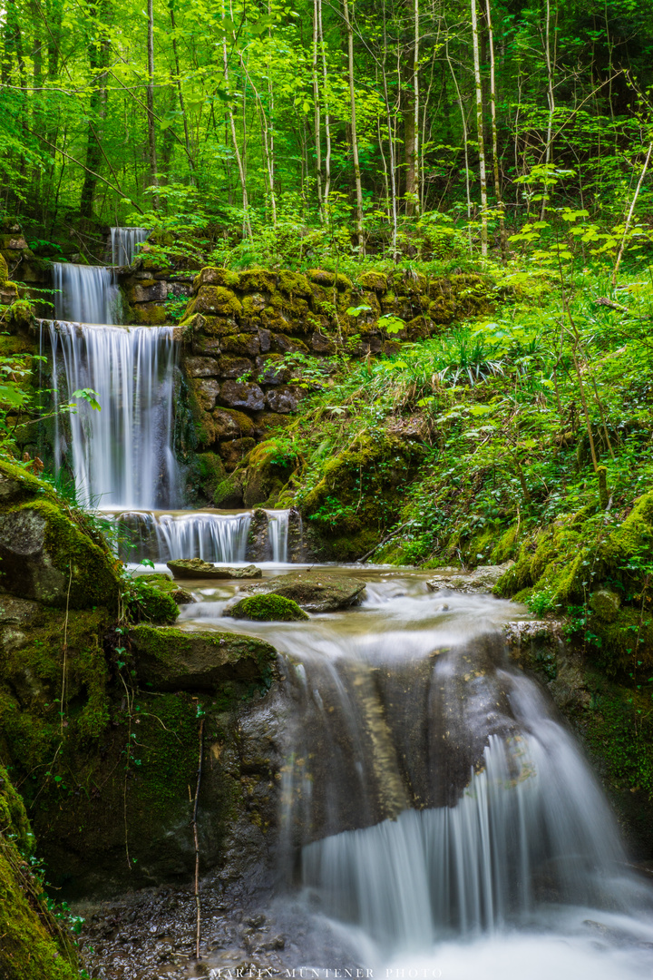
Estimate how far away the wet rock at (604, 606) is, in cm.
363.3
